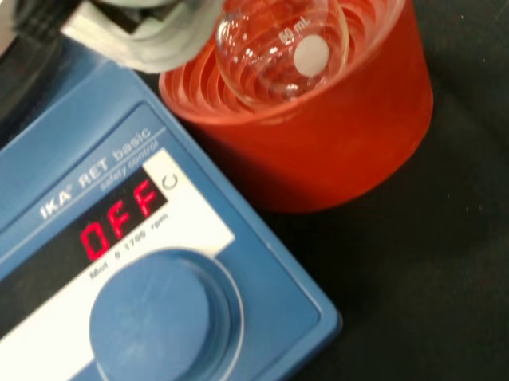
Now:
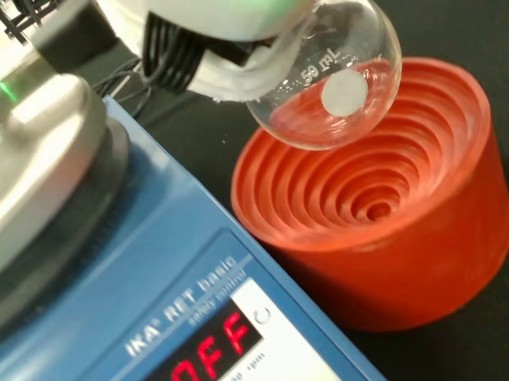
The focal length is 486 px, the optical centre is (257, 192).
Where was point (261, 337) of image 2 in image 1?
[166, 200]
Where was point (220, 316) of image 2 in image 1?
[131, 183]
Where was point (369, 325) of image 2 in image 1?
[286, 206]
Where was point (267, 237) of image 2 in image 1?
[185, 114]
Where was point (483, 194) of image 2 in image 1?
[394, 73]
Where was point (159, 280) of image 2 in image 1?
[75, 150]
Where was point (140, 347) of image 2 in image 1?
[52, 210]
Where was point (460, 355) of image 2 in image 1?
[364, 231]
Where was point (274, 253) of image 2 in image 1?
[192, 130]
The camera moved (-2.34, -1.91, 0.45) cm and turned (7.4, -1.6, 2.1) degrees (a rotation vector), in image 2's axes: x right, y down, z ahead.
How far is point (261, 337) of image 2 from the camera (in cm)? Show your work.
In image 1: (166, 200)
Lens distortion: small
Without the rotation = (166, 200) rotated by (-7.4, 1.6, -2.1) degrees = (181, 266)
Shift in x = 181 - 261 = -80 px
Pixels from centre = 181 - 257 = -76 px
Depth = (focal length · move right - pixels from centre · move ahead) / shift = (486 · (-2.34) - (-76) · 0.45) / (-80) = (-1137.24 - (-34.2)) / (-80) = -1103.04 / (-80) = 13.8 cm
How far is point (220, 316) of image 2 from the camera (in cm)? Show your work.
In image 1: (131, 183)
Lens distortion: small
Without the rotation = (131, 183) rotated by (-7.4, 1.6, -2.1) degrees = (146, 250)
Shift in x = 146 - 220 = -74 px
Pixels from centre = 146 - 257 = -111 px
Depth = (focal length · move right - pixels from centre · move ahead) / shift = (486 · (-2.34) - (-111) · 0.45) / (-74) = (-1137.24 - (-49.95)) / (-74) = -1087.29 / (-74) = 14.7 cm
